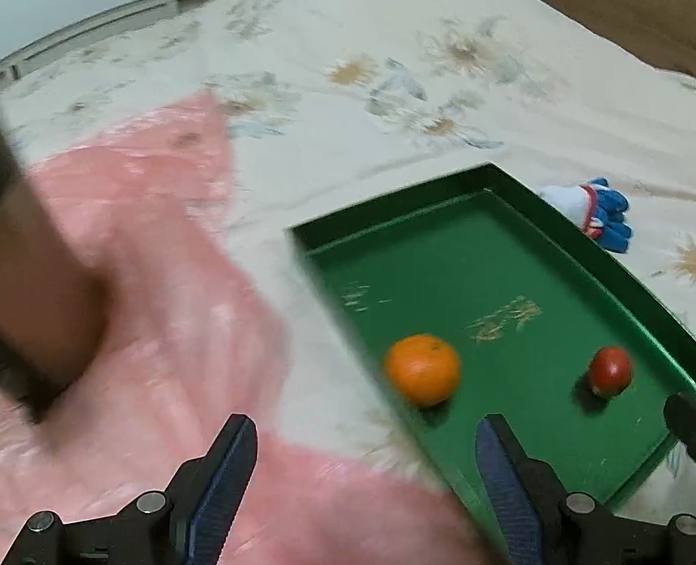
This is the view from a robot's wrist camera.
**Question:** Are the camera and the spot at (x=173, y=128) separated by more than 0.9 m?
**Answer:** No

**Question:** Tell me the distance from the camera to the spot at (x=676, y=169).
**Answer:** 0.375 m

**Question:** Tell me by how much the spot at (x=176, y=111) is farther from the camera than the spot at (x=148, y=167).
**Answer:** 0.123 m

**Question:** How far from the camera would you say the spot at (x=257, y=364) is?
**Answer:** 0.260 m

**Question:** What depth does the camera see the spot at (x=78, y=262) at?
**Answer:** 0.290 m

